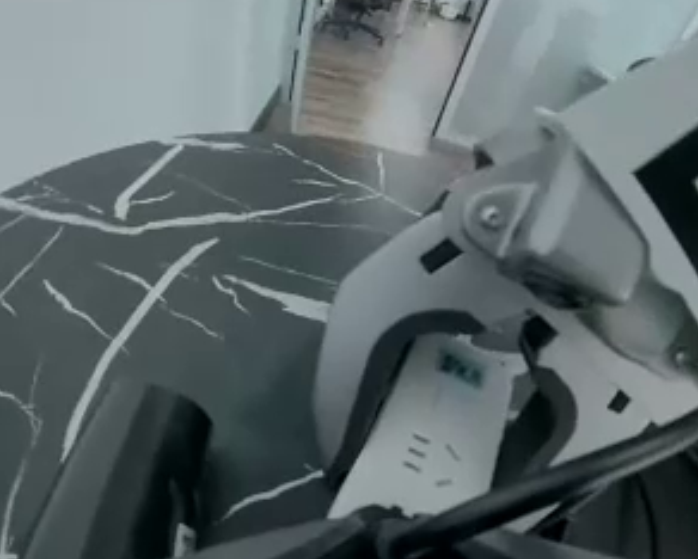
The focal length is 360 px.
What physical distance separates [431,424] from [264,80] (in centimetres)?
180.9

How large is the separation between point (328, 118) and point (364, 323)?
210.2 cm

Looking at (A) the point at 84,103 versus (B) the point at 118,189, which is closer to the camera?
(B) the point at 118,189

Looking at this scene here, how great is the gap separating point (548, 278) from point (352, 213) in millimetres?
215

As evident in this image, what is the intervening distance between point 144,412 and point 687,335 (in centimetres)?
16.0

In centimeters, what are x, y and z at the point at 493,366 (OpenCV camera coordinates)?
(7.0, 4.1, 16.2)

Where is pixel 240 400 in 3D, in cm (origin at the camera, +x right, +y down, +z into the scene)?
(-5.2, 5.6, 16.1)

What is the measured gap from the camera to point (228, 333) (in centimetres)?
18.5

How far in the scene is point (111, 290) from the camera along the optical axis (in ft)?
0.63

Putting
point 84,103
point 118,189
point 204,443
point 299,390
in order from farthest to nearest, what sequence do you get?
point 84,103
point 118,189
point 299,390
point 204,443

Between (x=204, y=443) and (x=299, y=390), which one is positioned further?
(x=299, y=390)

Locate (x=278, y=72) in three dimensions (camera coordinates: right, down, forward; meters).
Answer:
(-0.376, -1.096, 1.835)

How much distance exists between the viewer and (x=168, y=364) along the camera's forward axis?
0.17m

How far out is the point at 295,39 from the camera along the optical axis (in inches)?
71.97

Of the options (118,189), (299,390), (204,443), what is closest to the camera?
(204,443)

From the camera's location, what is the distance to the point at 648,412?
85 mm

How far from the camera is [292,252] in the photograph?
0.773 feet

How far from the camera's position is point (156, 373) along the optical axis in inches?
6.38

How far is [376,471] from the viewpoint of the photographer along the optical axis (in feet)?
0.39

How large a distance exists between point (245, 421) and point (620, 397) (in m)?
0.15

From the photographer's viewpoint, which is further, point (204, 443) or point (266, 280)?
point (266, 280)

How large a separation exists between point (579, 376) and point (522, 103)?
2387 millimetres

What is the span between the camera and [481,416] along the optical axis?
142 mm
